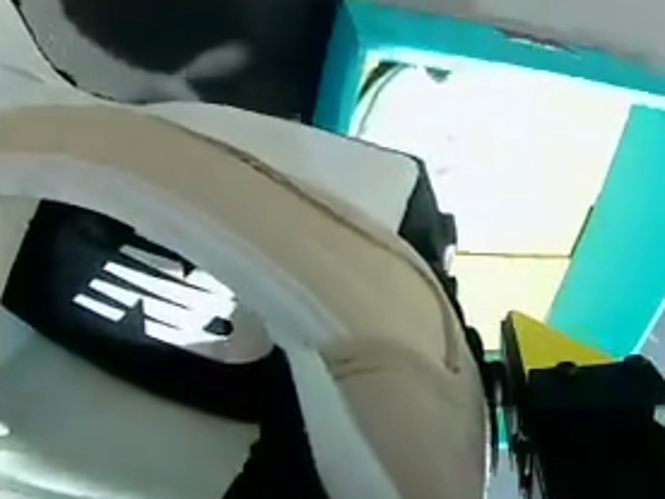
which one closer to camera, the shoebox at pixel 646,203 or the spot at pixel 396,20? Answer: spot at pixel 396,20
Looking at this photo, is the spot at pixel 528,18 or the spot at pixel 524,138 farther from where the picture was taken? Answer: spot at pixel 524,138
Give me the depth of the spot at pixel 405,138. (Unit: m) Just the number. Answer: 0.408
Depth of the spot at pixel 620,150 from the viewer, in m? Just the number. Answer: 0.418
